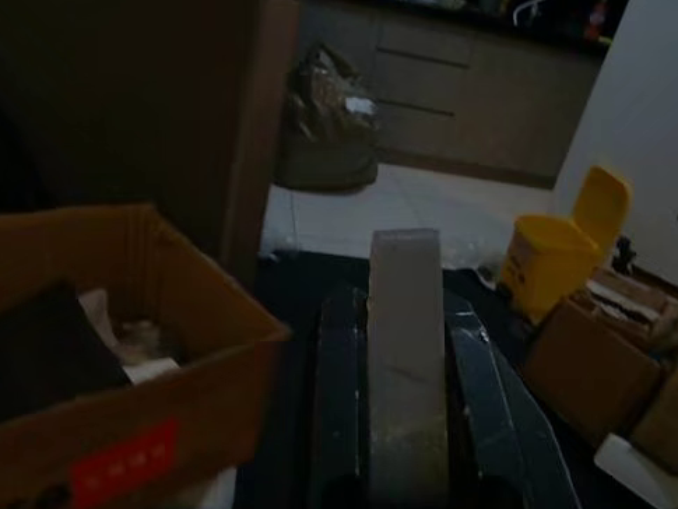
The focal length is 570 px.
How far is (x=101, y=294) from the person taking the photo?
26.45 inches

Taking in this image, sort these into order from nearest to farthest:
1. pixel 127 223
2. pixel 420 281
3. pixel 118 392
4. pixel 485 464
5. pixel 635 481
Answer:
pixel 485 464
pixel 420 281
pixel 118 392
pixel 127 223
pixel 635 481

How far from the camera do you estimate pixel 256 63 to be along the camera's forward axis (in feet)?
2.542

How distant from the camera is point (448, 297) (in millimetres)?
98

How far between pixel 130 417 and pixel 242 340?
0.197 meters

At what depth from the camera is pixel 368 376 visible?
7.8 cm

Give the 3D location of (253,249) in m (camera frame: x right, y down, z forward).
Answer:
(-0.133, -0.009, 0.905)

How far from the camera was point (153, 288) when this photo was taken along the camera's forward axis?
0.789 meters

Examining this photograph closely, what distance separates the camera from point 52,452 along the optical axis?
1.456 ft

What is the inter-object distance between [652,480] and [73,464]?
3.721 ft

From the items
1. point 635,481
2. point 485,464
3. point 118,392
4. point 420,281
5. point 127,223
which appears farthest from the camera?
point 635,481

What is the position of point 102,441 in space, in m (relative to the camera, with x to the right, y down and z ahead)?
(-0.191, 0.151, 0.473)

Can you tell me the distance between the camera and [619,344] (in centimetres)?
124.4

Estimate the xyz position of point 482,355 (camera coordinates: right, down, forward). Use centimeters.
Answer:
(2.0, 1.4, 7.9)

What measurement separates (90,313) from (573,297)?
3.622 feet

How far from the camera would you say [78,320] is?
0.532 m

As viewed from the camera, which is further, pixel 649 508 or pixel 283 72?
pixel 649 508

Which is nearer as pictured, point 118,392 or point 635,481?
point 118,392

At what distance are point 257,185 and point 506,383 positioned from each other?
804 millimetres

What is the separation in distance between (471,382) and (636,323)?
134.6cm

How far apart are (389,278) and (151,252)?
72.7cm

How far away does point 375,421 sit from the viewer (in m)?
0.075

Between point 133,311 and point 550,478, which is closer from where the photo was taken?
point 550,478
